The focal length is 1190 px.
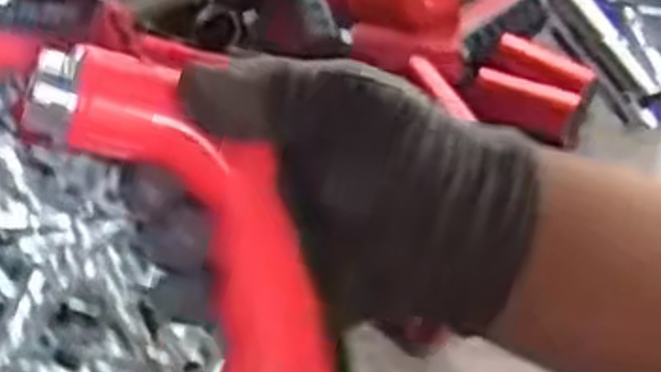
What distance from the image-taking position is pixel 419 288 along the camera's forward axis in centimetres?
38.3

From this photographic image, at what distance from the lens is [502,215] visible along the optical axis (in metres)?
0.383

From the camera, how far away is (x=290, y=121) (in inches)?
13.91

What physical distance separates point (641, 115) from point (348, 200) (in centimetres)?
40.6

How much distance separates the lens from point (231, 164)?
13.94 inches

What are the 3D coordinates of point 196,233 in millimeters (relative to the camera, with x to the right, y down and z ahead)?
(-39, 14, 348)

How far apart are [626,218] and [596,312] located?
3.2cm

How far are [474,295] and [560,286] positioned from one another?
0.092 ft

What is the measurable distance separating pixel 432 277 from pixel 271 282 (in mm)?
55

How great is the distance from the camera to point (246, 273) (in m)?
0.357

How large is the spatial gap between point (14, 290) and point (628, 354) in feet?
0.841

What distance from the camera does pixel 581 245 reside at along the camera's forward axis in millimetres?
394

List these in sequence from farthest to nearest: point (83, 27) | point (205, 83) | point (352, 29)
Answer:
point (352, 29) → point (83, 27) → point (205, 83)

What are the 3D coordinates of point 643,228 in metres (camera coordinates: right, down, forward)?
(0.101, 0.014, 0.401)

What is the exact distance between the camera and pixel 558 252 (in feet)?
1.285

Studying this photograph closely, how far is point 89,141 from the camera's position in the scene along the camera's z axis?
14.01 inches

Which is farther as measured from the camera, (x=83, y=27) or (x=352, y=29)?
(x=352, y=29)

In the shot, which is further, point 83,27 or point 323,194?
point 83,27

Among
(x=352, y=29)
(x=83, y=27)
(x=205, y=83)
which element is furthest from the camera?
(x=352, y=29)

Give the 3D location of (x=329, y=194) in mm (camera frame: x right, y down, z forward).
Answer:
(0, 3, 366)

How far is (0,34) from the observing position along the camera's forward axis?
581 millimetres

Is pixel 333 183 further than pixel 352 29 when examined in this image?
No

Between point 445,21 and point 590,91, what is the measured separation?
106mm
